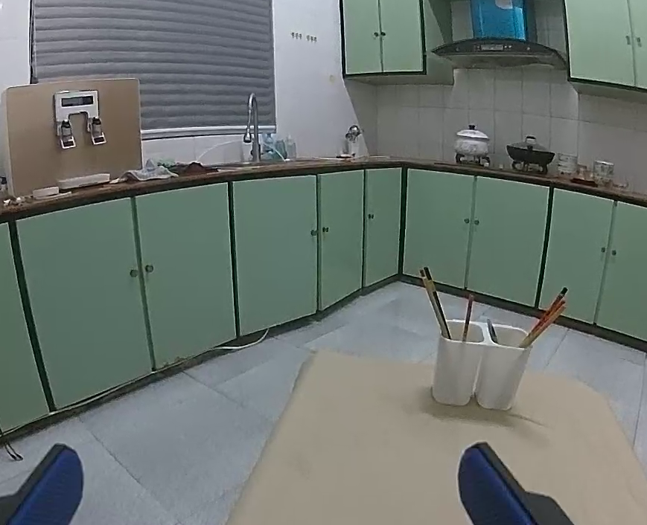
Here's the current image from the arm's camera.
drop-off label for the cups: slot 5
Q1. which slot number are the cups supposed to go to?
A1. the cups should go to slot 5.

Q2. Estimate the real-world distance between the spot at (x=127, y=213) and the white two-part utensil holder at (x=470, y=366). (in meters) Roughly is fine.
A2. 1.3

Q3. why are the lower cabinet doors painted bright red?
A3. they aren't red, the lower cabinet doors are light green.

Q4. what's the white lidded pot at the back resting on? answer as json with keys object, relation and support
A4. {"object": "white lidded pot", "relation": "on", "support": "stove burner"}

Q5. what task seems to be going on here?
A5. it looks like the gripper is about to handle the stick-like items or the white cups holding them on the table.

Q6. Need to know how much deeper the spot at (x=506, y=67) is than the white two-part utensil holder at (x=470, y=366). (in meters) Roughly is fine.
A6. 2.0

